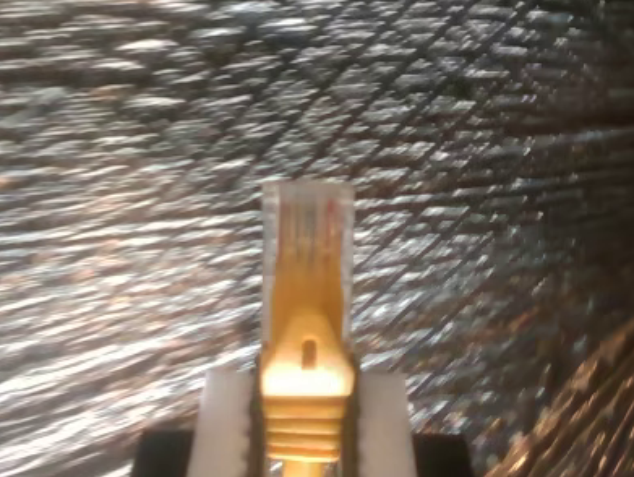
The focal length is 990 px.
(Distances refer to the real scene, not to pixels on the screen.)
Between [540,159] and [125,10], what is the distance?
8.9cm

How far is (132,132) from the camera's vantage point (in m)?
0.185

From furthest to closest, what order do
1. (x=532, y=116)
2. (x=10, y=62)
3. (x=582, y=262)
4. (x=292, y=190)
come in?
(x=582, y=262) > (x=532, y=116) > (x=10, y=62) > (x=292, y=190)

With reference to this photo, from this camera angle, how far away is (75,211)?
19.3cm

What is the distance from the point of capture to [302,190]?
0.129m

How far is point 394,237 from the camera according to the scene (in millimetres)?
209

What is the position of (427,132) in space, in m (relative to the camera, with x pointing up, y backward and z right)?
(0.021, -0.195, 0.022)

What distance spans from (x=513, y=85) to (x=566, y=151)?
0.021m

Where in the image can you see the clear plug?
(305,242)

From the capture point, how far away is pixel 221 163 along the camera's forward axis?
0.192 m

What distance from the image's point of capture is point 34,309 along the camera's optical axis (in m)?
0.204

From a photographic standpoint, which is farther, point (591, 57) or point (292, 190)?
point (591, 57)

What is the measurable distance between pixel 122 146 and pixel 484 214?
0.077m

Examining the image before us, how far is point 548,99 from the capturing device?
196 millimetres

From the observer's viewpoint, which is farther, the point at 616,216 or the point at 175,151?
the point at 616,216

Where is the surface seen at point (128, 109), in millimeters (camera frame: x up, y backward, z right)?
(24, -182, -35)

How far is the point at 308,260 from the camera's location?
12.5 centimetres

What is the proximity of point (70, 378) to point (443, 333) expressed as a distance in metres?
0.083

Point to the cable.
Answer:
(305, 388)
